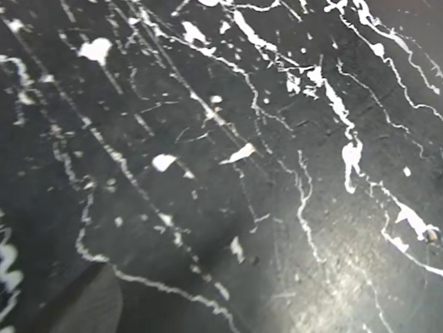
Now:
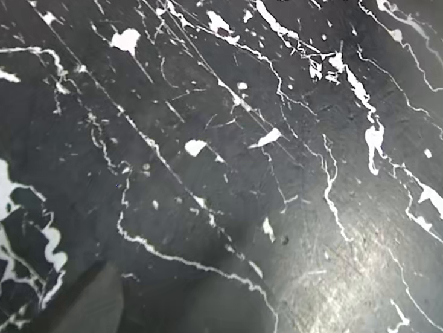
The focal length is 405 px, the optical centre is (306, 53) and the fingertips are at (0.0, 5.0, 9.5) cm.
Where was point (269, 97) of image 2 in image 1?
[243, 111]
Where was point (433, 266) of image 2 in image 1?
[408, 289]
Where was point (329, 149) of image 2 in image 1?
[305, 166]
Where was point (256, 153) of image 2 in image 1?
[227, 169]
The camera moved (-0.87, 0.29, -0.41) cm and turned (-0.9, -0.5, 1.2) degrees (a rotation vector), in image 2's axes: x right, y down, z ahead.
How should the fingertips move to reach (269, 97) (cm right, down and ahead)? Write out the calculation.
Match in image 1: (243, 111)
Lens distortion: small
Without the rotation = (243, 111) rotated by (0.9, 0.5, -1.2) degrees = (248, 106)
Shift in x = 248 - 269 = -21 px
Pixels from centre = 248 - 306 = -58 px
Depth = (focal length * move right - pixels from centre * move ahead) / shift = (405 * (-0.87) - (-58) * (-0.41)) / (-21) = (-352.35 - 23.78) / (-21) = -376.13 / (-21) = 17.9 cm
Right of the camera = (x - centre x) * depth / focal length = (269 - 306) * 17.9 / 405 = -1.6 cm
Down from the camera = (y - centre y) * depth / focal length = (97 - 53) * 17.9 / 405 = 1.9 cm
From the fingertips = (right, down, depth) - fingertips = (-1.6, 1.9, 17.9) - (0.0, 5.0, 9.5) = (-1.6, -3.1, 8.4) cm
Between the fingers? no
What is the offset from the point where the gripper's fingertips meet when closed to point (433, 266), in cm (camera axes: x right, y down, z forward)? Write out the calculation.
Match in image 1: (408, 289)
Lens distortion: small
Without the rotation = (408, 289) rotated by (0.9, 0.5, -1.2) degrees = (416, 279)
Shift in x = 416 - 433 = -17 px
Pixels from centre = 416 - 306 = 110 px
Depth = (focal length * move right - pixels from centre * move ahead) / shift = (405 * (-0.87) - 110 * (-0.41)) / (-17) = (-352.35 - (-45.1)) / (-17) = -307.25 / (-17) = 18.1 cm
Right of the camera ≈ 5.7 cm
Down from the camera ≈ 8.9 cm
From the fingertips = (right, down, depth) - fingertips = (5.7, 8.9, 18.1) - (0.0, 5.0, 9.5) = (5.7, 3.9, 8.6) cm
Between the fingers? no
